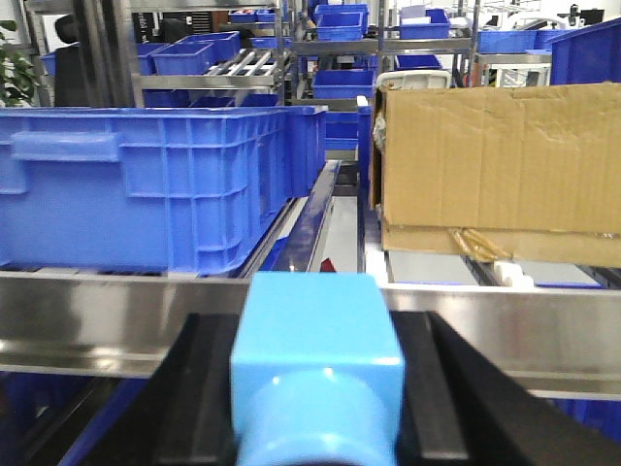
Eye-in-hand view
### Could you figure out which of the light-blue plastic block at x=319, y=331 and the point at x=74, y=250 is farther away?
the point at x=74, y=250

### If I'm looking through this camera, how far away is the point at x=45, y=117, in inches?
18.1 inches

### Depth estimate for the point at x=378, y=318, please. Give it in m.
0.095 meters

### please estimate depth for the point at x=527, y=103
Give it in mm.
512 millimeters

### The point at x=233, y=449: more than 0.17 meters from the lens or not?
no

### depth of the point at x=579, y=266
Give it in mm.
553 millimeters

